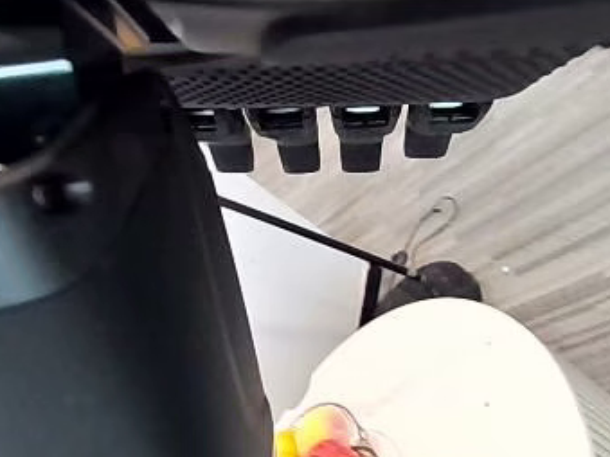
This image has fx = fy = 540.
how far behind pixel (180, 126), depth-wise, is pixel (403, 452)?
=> 529 mm
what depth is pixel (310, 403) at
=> 760 mm
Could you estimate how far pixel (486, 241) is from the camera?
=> 1092 mm
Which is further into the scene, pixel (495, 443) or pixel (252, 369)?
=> pixel (495, 443)
